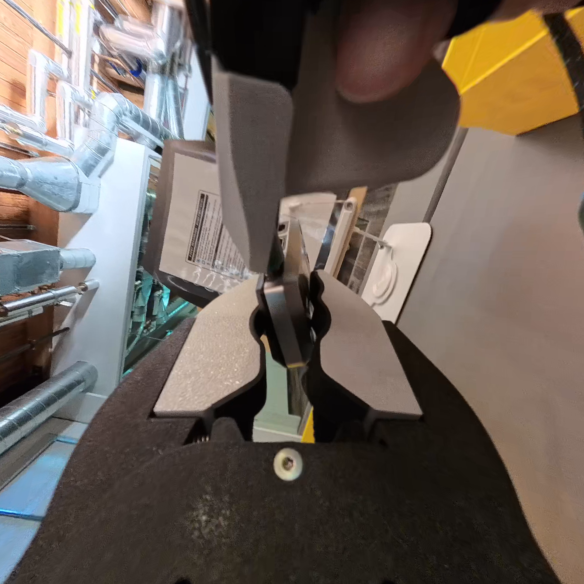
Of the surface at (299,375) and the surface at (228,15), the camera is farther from the surface at (299,375).
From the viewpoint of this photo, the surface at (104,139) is 2.19 metres away.
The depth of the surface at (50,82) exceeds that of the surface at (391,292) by 1.77 metres.
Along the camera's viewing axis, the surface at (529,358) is 0.20 metres out.
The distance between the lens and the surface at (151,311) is 4.18 metres.
